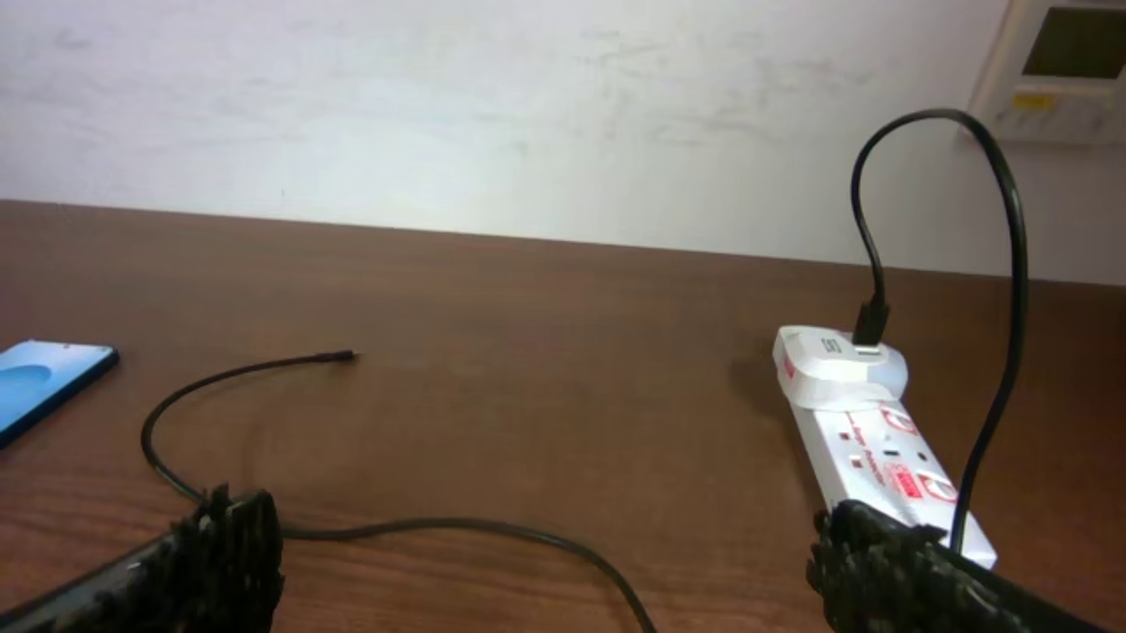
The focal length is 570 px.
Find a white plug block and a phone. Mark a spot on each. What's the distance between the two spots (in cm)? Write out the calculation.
White plug block: pixel (877, 466), depth: about 31.0 cm
Phone: pixel (48, 370), depth: about 37.6 cm
Difference across the image: about 51.6 cm
Depth difference = 37.6 - 31.0 = 6.6 cm
Straight-line distance = sqrt(difference across the image^2 + depth difference^2) = sqrt(51.6^2 + 6.6^2) = 52.0 cm
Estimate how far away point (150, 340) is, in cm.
42.8
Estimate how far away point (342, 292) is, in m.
0.504
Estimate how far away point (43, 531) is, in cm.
28.1
